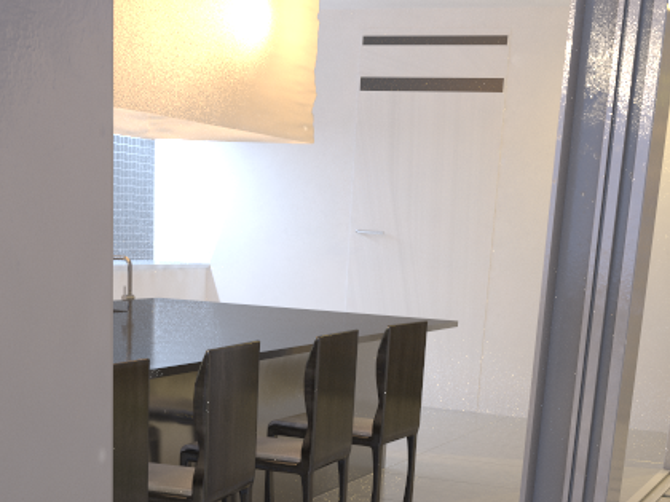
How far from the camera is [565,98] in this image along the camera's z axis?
94.8 inches

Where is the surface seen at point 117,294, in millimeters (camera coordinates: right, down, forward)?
(-683, 141, 4259)

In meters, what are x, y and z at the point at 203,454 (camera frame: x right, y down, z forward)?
(-0.18, 0.27, 1.75)

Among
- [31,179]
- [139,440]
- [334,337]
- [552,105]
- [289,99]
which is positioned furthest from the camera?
[552,105]

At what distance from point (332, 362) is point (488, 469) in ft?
4.46

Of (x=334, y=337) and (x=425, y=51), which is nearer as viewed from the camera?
(x=334, y=337)

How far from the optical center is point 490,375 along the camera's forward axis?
4432mm

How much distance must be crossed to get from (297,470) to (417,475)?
1.20 m

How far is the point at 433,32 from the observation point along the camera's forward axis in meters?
4.52

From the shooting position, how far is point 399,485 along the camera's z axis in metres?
3.08

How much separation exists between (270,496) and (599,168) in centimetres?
82

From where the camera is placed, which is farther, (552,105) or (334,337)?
(552,105)

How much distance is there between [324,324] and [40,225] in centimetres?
221

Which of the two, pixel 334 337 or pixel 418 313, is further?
pixel 418 313

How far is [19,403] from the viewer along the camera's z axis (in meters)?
0.69

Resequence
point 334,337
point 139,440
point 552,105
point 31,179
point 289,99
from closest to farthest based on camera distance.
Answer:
point 31,179
point 139,440
point 334,337
point 289,99
point 552,105

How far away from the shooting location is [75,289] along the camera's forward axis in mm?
738

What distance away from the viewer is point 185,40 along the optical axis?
2670mm

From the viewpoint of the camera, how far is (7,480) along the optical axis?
0.68 metres

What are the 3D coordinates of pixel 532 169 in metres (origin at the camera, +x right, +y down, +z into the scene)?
(0.61, -0.23, 4.39)

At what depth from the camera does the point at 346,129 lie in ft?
15.2

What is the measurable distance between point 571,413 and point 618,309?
0.22m

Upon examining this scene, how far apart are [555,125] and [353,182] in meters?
0.68
